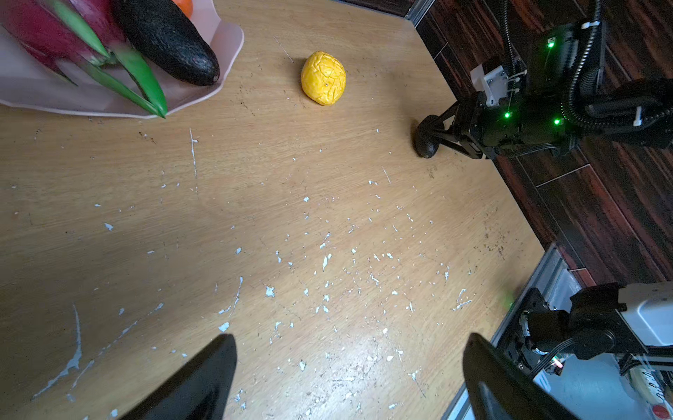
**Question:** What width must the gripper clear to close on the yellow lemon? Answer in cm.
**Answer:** Something like 6.7 cm.

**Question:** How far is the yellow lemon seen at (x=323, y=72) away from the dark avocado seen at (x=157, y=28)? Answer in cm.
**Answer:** They're about 19.9 cm apart.

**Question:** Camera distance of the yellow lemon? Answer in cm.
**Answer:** Depth: 33.9 cm.

